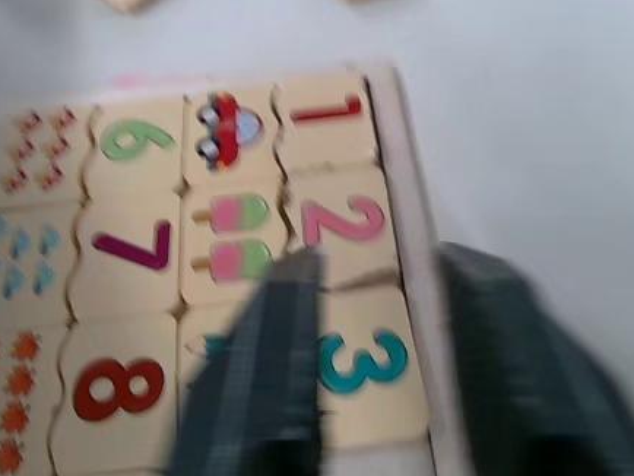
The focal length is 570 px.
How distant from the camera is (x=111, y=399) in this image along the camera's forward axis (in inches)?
5.47

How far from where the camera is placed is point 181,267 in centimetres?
15.5

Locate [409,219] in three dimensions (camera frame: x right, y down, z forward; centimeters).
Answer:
(2.6, -0.5, 16.3)

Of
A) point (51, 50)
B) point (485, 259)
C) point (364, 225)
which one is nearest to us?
point (485, 259)

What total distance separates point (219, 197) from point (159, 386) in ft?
0.182

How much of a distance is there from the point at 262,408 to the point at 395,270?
9.0cm

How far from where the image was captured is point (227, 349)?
75 mm

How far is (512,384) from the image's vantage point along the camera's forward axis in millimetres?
68

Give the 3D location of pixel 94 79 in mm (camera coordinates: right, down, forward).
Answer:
(-75, -54, 195)

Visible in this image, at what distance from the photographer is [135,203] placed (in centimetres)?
16.8

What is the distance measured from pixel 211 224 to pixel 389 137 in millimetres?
60

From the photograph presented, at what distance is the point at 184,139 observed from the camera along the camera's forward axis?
17.9 centimetres

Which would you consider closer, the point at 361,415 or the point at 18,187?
the point at 361,415

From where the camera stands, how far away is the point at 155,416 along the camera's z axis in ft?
0.450

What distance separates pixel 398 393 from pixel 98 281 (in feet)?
0.277

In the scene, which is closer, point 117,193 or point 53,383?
point 53,383

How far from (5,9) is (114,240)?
0.385 feet

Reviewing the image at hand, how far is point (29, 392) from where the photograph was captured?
0.143 metres

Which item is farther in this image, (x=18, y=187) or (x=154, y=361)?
(x=18, y=187)

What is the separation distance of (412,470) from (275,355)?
3.00 inches

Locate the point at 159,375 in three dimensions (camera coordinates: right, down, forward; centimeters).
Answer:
(-3.8, 3.3, 14.0)

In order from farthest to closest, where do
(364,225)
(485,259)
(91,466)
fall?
(364,225) > (91,466) > (485,259)

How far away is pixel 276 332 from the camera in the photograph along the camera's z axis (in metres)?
0.077
